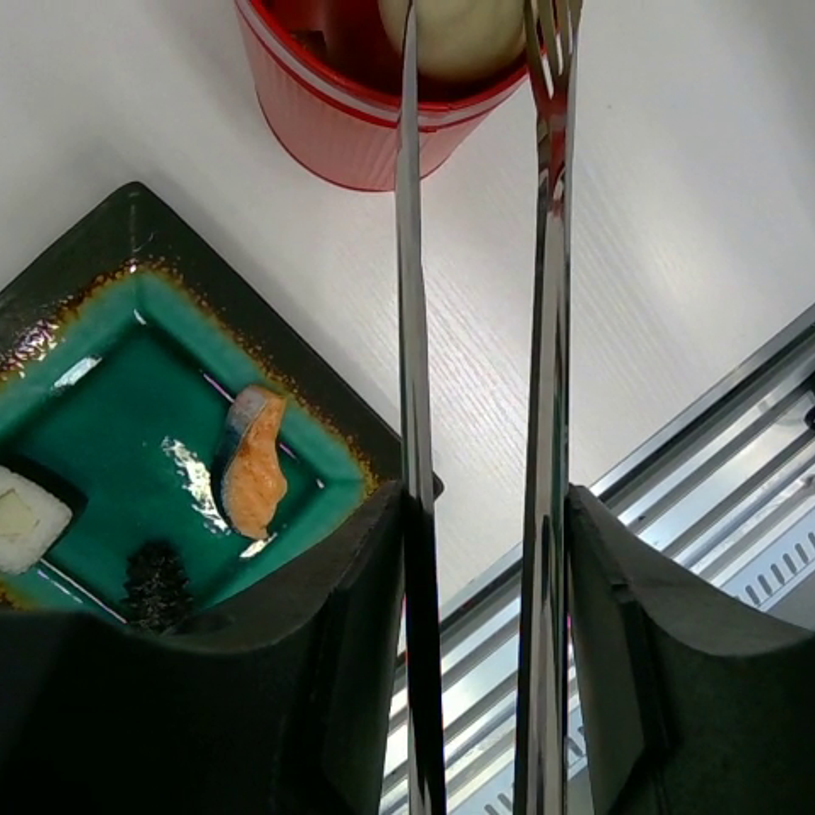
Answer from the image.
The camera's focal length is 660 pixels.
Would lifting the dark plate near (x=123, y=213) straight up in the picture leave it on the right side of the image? no
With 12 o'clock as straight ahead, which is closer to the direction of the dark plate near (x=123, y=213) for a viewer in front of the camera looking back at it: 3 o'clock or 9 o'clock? 3 o'clock
